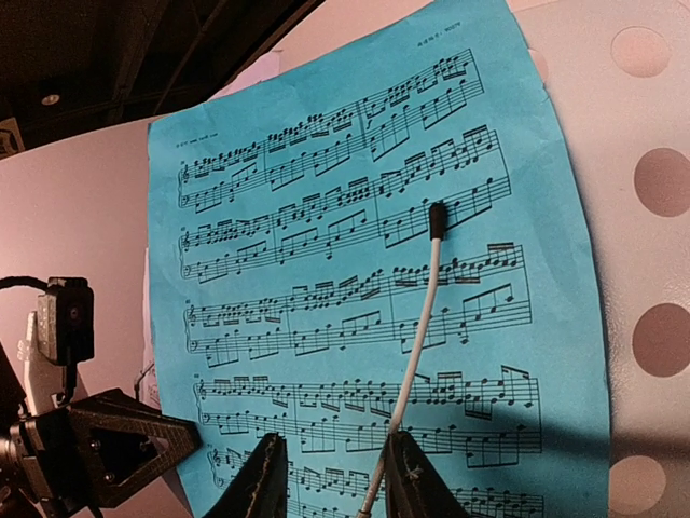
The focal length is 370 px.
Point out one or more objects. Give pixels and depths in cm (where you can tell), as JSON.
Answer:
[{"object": "cyan page", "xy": [356, 281], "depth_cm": 14.3}, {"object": "white wire retainer", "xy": [416, 345]}]

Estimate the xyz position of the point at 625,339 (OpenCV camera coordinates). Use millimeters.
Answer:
(80, 22, 78)

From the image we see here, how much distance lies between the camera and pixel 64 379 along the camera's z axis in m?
0.180

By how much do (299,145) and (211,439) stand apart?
15.4 cm

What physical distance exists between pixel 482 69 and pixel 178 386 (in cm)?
20.6

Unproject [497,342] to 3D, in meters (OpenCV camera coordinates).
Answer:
(0.049, 0.025, 0.103)

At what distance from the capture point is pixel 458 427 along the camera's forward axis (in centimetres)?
10.7

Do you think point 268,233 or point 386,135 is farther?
point 268,233

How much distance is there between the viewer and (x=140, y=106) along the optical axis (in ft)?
10.844

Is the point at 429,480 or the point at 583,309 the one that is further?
the point at 583,309

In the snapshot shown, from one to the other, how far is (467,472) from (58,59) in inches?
139.24

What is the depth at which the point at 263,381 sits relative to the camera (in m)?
0.162

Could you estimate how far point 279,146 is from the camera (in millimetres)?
172

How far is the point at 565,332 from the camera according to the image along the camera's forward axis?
9.0cm

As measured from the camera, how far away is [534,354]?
9.5 centimetres

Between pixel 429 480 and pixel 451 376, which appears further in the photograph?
pixel 451 376

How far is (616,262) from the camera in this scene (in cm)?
8.2

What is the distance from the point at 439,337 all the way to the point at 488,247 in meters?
0.033
